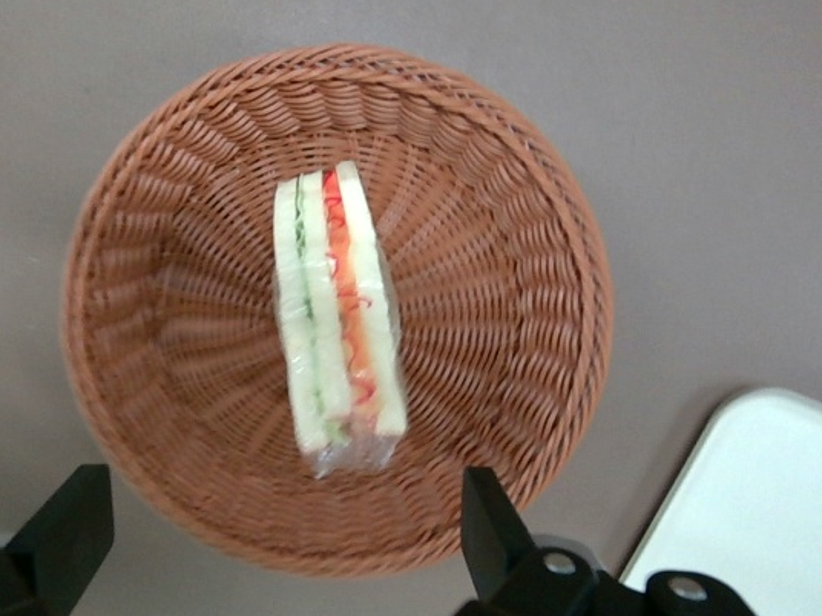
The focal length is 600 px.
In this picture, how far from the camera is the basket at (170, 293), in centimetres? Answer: about 36.0 cm
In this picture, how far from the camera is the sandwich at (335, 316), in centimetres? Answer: about 26.9 cm
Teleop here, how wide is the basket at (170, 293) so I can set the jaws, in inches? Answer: about 11.3 in
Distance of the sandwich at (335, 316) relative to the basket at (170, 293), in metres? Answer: about 0.135 m
